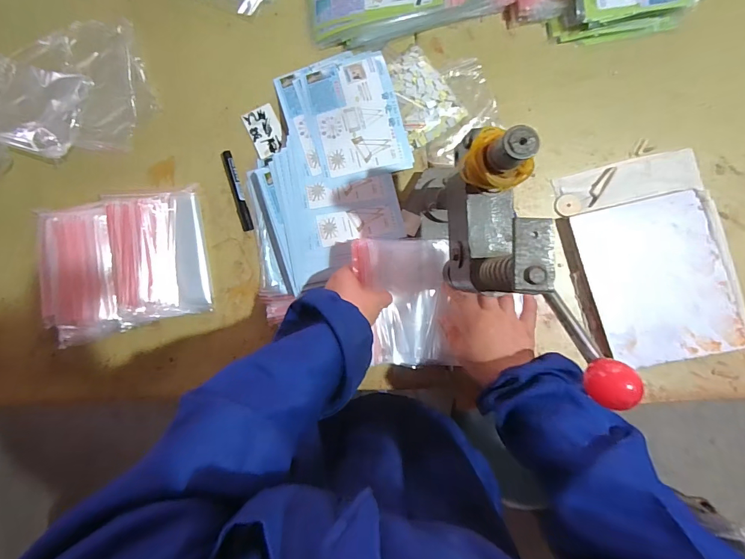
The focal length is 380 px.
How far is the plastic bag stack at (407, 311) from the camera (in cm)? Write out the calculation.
Edges: (400, 239), (400, 366)
Real size: about 17.5 cm
Size in pixels = 366 - 239 = 127 px
Distance from the camera = focal length * real size / size in pixels = 380 * 17.5 / 127 = 52.4 cm
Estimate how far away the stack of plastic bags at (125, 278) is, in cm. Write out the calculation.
Edges: (38, 283), (205, 247)
Real size: about 27.2 cm
Size in pixels = sqrt((205 - 38)^2 + (283 - 247)^2) = 171 px
Distance from the camera = focal length * real size / size in pixels = 380 * 27.2 / 171 = 60.4 cm
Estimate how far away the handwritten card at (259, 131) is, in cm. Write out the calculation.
Edges: (255, 108), (275, 153)
Real size: about 8.2 cm
Size in pixels = sqrt((275 - 255)^2 + (153 - 108)^2) = 49 px
Distance from the camera = focal length * real size / size in pixels = 380 * 8.2 / 49 = 63.6 cm
